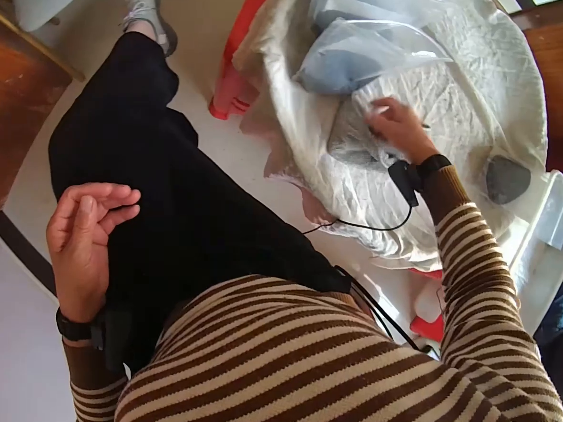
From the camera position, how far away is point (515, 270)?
57.6cm

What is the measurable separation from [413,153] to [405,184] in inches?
2.10

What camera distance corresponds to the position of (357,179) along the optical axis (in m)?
0.529

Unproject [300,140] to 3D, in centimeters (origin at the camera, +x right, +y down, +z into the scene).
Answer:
(2.8, -10.9, 44.3)

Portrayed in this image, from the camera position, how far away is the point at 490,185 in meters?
0.566

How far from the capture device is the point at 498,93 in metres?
0.561

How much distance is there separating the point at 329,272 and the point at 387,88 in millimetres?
374

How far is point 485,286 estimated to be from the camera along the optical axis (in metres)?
0.277

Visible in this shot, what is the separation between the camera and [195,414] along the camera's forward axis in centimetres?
16.2

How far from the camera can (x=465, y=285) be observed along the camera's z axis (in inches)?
12.38

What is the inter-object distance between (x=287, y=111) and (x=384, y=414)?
40.4 centimetres

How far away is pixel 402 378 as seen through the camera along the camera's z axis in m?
0.161

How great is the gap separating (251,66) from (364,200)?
0.323 metres

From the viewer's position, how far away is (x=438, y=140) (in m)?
0.551

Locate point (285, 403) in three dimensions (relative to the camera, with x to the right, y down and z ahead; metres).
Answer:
(0.000, 0.123, 0.158)

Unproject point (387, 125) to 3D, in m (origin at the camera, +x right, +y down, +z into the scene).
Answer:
(0.169, -0.141, 0.441)

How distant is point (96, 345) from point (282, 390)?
217 mm
